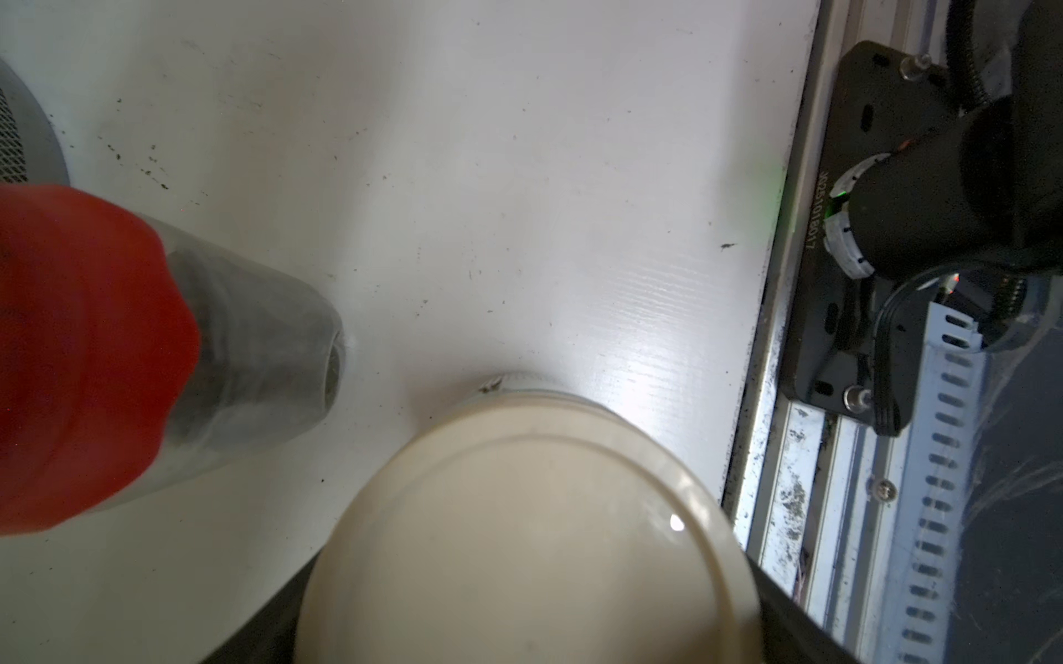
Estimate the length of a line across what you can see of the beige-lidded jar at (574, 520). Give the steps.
Actual size ≈ 7.0 cm
Edge pixels: (339, 520), (727, 520)
Size in the image = 727 - 339 = 388 px
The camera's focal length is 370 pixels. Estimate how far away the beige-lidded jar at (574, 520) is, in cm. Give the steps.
Depth = focal length × actual size / size in the image = 370 × 7.0 / 388 = 6.7 cm
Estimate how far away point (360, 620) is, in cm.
6.4
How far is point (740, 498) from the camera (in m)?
0.195
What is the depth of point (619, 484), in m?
0.068
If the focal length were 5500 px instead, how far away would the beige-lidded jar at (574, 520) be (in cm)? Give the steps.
Depth = focal length × actual size / size in the image = 5500 × 7.0 / 388 = 99.2 cm
